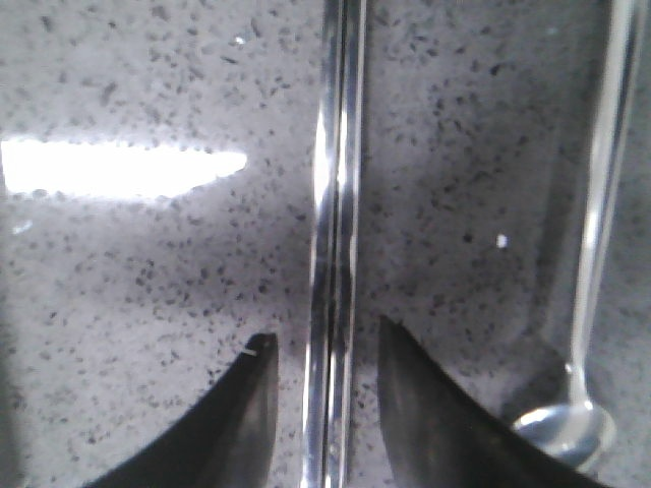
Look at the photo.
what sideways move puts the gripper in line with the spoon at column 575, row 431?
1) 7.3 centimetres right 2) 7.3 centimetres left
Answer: 1
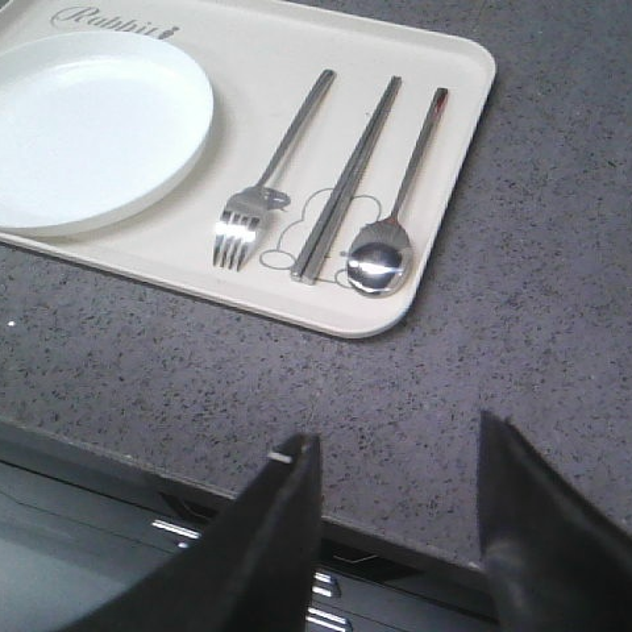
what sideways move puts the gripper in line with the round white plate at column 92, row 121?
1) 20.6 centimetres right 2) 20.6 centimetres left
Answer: 2
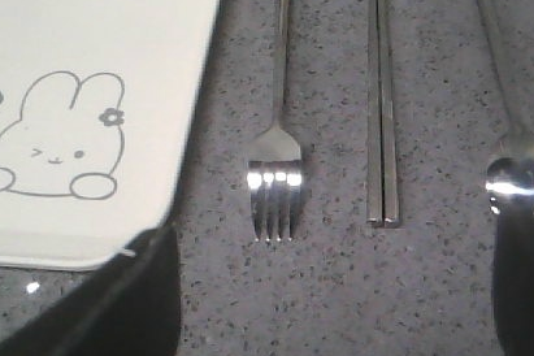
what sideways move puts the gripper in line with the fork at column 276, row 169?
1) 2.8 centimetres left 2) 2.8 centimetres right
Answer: 1
